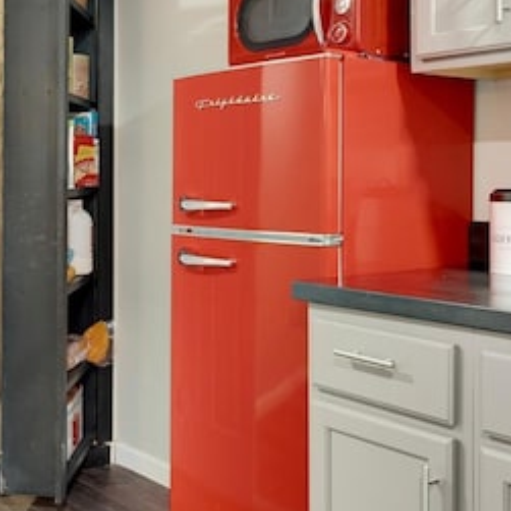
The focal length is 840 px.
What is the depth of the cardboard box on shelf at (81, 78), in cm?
335.0
